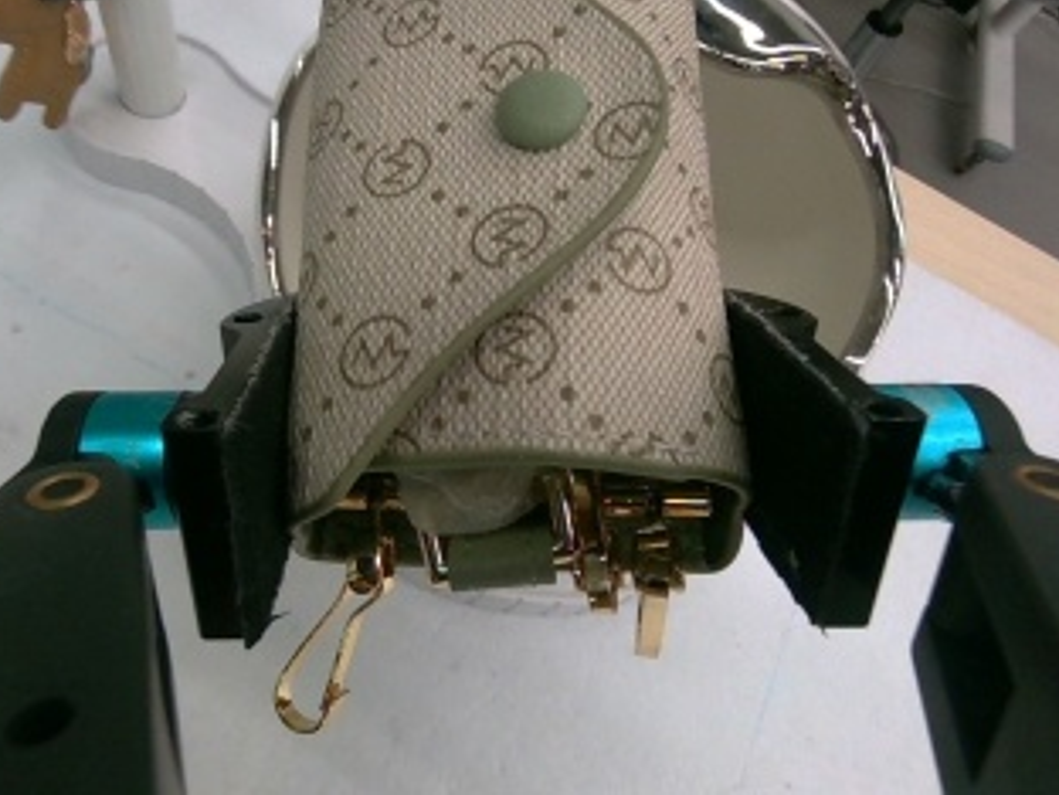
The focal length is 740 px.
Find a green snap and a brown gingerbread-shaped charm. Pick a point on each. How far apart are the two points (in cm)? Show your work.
Green snap: at (544, 107), depth ≈ 8.7 cm
Brown gingerbread-shaped charm: at (45, 25), depth ≈ 18.5 cm
Gap in the image plane ≈ 12.7 cm
Depth gap = 18.5 − 8.7 = 9.8 cm
Straight-line distance = √(gap in the image plane² + depth gap²) = √(12.7² + 9.8²) = 16.0 cm
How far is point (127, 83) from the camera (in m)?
0.222
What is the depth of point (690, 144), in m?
0.094
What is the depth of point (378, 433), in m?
0.082
